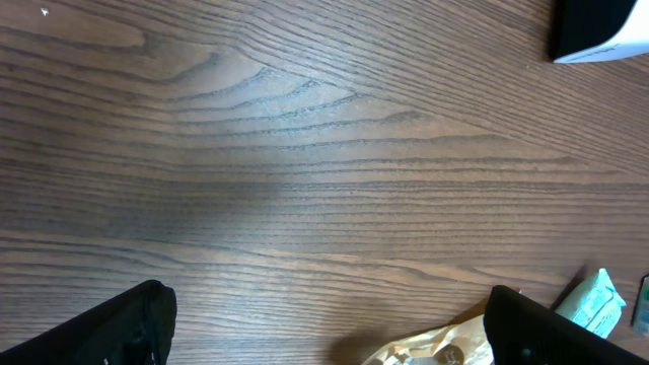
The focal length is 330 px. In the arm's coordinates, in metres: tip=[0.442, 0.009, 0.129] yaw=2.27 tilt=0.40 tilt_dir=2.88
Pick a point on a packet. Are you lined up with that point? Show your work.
Packet: pixel (591, 305)
Spot straight below the gripper: (256, 189)
Error right in the picture: about 0.340 m
Error up in the picture: about -0.145 m
Picture right, in the arm's axes = (cos(yaw), sin(yaw)) = (cos(2.27), sin(2.27)) = (-0.644, 0.765)
Picture up, in the arm's axes = (-sin(yaw), cos(yaw)) = (-0.765, -0.644)
Move = error right * picture right + error up * picture up = 0.340 * (-0.644, 0.765) + (-0.145) * (-0.765, -0.644) = (-0.108, 0.353) m
New position = tip + move = (0.442, 0.009) + (-0.108, 0.353) = (0.334, 0.362) m
Distance to move = sqrt((-0.108)^2 + 0.353^2) = 0.369 m
Lined up (within 0.02 m)? 0.369 >= 0.02, so no
